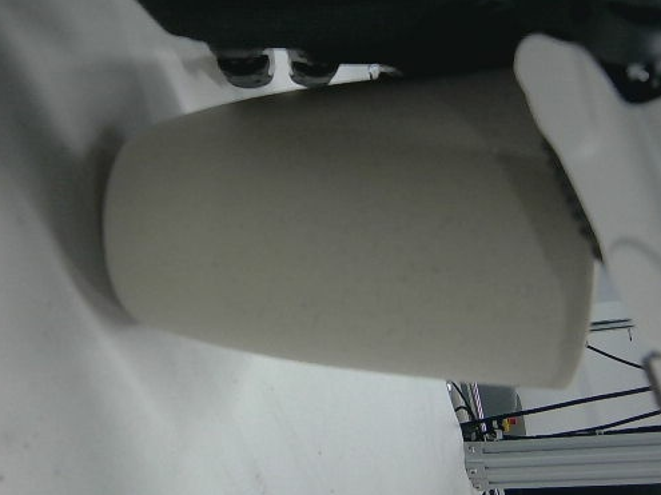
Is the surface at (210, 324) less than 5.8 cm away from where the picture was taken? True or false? False
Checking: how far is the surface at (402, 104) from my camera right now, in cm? 11.5 cm.
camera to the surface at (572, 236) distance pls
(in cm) 10.2 cm, roughly.
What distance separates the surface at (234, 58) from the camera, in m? I'd say 0.170 m.
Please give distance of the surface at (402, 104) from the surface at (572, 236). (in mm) They're about 39 mm apart.
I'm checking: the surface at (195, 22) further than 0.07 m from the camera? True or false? True
